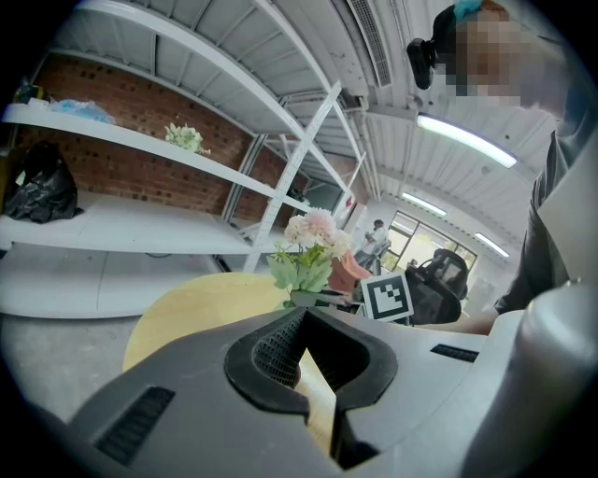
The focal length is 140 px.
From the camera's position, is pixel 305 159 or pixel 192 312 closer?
pixel 192 312

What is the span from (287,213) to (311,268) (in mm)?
1786

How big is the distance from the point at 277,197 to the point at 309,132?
49.1 centimetres

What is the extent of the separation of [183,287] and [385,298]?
0.434 meters

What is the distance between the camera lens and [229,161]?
1.100 meters

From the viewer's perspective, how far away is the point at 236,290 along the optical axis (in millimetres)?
384

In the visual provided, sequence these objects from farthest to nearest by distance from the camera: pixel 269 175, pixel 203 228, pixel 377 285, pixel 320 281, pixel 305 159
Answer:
1. pixel 269 175
2. pixel 305 159
3. pixel 203 228
4. pixel 320 281
5. pixel 377 285

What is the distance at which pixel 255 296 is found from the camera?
1.326ft

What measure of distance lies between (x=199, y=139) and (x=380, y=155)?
3397 mm

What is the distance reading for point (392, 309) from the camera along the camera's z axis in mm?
162

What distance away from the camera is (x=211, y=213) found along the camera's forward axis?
1212 millimetres

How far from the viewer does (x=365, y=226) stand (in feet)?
15.995

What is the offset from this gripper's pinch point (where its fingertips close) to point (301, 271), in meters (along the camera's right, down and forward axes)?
(-0.009, 0.003, 0.131)

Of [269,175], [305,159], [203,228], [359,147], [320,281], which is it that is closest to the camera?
[320,281]

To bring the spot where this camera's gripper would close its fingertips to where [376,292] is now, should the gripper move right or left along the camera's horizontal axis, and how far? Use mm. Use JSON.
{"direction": "right", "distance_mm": 95}

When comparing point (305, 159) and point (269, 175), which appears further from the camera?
point (269, 175)

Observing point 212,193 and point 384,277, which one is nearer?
point 384,277

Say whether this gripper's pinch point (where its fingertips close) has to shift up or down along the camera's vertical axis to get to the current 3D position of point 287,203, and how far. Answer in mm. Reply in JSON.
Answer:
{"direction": "up", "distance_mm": 321}

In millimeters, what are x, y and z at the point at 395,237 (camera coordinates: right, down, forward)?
(3422, -49, 4615)

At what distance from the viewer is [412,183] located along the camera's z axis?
8.797 feet

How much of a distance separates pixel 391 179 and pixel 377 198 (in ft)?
3.605

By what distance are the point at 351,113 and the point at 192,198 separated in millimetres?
2196

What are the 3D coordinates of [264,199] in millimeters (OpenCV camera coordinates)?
(-440, -472, 1614)

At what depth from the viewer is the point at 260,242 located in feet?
3.208

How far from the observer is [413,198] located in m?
2.901

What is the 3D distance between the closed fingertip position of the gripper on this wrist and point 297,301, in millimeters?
143

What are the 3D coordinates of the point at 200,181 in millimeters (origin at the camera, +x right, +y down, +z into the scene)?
(-855, -485, 993)
